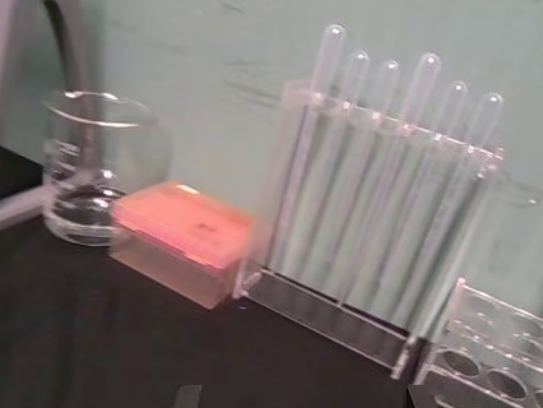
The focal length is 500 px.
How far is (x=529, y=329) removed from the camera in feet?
1.26

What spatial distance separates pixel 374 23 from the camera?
389mm

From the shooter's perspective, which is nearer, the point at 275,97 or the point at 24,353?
the point at 24,353

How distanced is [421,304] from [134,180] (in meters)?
0.28

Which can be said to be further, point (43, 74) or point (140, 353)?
point (43, 74)

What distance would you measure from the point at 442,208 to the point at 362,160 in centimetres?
7.6

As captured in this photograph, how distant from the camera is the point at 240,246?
0.42 metres

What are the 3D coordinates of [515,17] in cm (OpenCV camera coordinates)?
(16.7, -12.7, 34.7)

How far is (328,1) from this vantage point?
0.40 meters

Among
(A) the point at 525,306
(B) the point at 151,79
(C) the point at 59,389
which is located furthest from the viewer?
(B) the point at 151,79

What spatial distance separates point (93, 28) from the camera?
504 millimetres

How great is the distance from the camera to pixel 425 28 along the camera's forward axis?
1.230ft

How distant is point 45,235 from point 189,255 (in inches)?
5.82

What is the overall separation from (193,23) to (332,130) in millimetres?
158

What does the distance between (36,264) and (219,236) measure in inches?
5.99

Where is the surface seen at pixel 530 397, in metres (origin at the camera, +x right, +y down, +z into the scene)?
(0.194, 0.144, 0.360)

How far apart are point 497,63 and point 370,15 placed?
10.0 cm

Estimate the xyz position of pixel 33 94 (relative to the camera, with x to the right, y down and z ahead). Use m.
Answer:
(-0.260, -0.119, 0.562)

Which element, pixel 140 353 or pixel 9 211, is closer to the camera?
pixel 140 353

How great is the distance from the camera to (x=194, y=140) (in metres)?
0.49

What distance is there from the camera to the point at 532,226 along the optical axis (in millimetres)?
380

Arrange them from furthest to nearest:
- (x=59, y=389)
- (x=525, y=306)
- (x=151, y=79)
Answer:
(x=151, y=79), (x=525, y=306), (x=59, y=389)

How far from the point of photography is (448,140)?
0.36 metres
